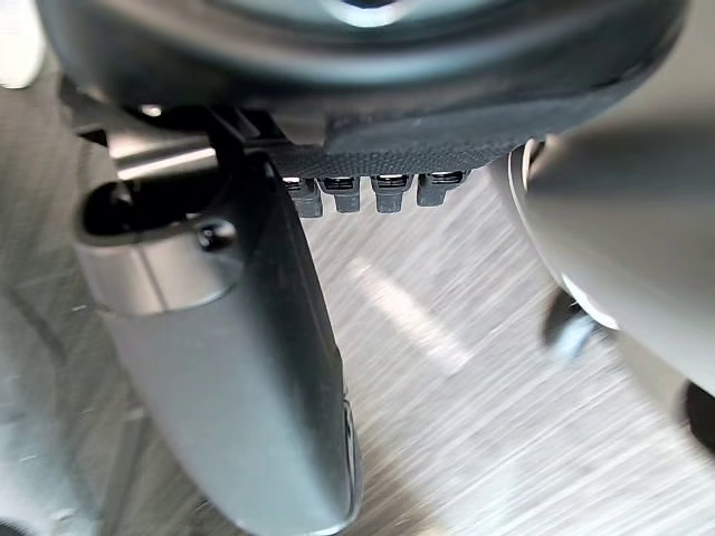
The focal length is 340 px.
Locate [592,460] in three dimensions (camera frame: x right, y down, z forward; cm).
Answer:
(41.9, 34.5, 61.3)

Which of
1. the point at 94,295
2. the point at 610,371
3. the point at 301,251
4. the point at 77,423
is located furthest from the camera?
the point at 77,423

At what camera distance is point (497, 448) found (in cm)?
65.9

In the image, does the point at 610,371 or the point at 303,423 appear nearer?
the point at 303,423

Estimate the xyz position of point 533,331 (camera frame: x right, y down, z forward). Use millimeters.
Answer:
(297, 104, 590)

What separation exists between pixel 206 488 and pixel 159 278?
0.05 m

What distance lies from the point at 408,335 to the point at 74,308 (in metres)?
0.83

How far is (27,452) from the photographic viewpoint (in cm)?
100.6

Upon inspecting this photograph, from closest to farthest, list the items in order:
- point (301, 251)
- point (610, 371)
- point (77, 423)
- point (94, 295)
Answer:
1. point (94, 295)
2. point (301, 251)
3. point (610, 371)
4. point (77, 423)

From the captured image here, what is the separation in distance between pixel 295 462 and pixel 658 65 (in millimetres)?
99

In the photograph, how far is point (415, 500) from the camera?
28.90 inches

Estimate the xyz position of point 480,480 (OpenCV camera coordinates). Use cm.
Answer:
(23.8, 42.4, 68.4)

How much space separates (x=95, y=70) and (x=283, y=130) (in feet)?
0.09

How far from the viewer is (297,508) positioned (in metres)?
0.08

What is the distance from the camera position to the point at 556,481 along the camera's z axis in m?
0.64

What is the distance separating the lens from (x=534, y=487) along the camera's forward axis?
2.149ft

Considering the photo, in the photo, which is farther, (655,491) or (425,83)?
(655,491)

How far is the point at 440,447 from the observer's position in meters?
0.69

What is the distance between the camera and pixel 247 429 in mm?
63

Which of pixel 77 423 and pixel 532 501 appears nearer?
pixel 532 501

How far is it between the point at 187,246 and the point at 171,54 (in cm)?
2.5

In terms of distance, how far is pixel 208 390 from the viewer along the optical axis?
0.06 metres

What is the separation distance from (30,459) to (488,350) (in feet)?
4.52
